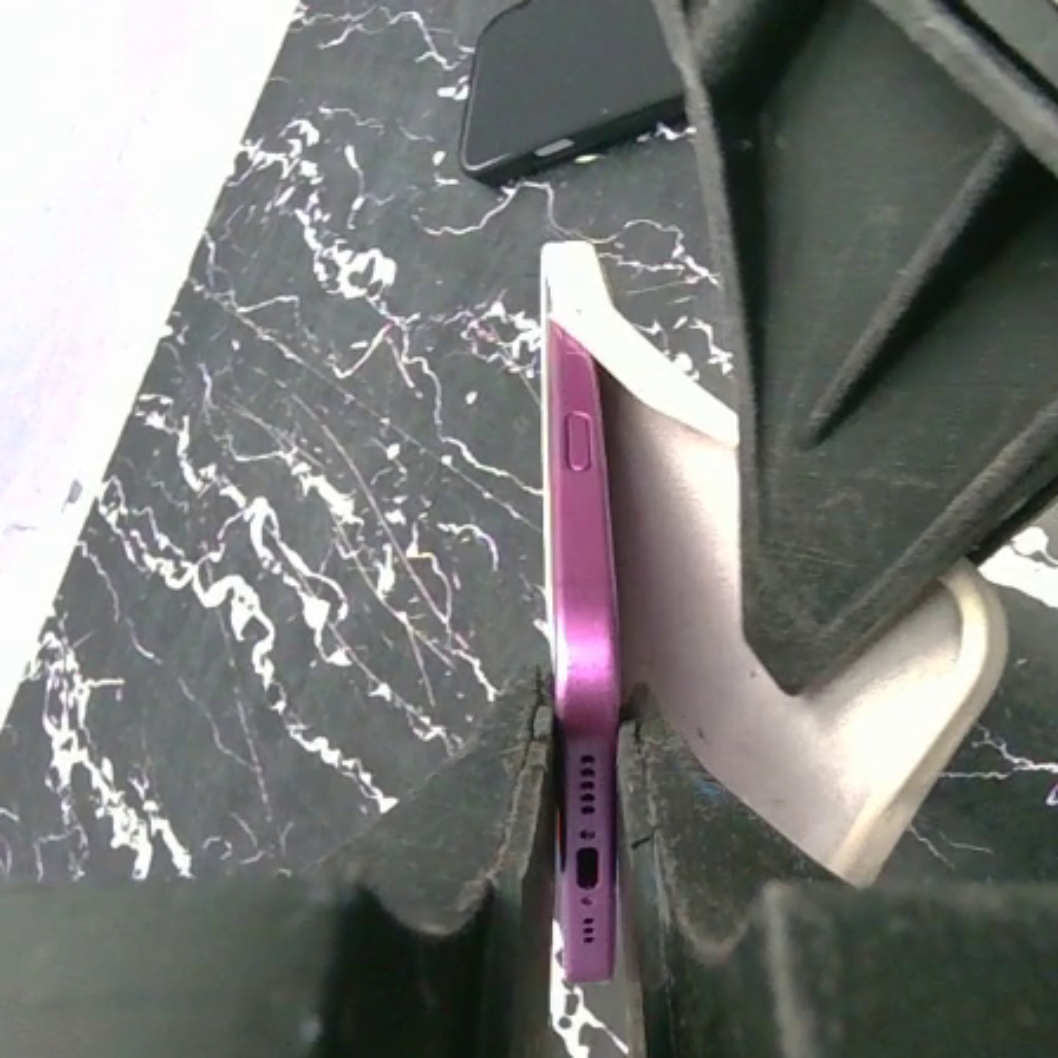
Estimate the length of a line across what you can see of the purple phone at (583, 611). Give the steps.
True span ~ 10.4 cm
Opposite edges: (577, 342), (592, 980)
Span in pixels = sqrt((592 - 577)**2 + (980 - 342)**2) = 638 px
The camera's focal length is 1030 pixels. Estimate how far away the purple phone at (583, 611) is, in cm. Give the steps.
Distance from the camera = focal length * true span / span in pixels = 1030 * 10.4 / 638 = 16.8 cm
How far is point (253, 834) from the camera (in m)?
0.450
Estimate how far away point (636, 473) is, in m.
0.171
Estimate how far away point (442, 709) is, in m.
0.387
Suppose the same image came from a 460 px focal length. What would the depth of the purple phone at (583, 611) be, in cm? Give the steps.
Distance from the camera = focal length * true span / span in pixels = 460 * 10.4 / 638 = 7.5 cm
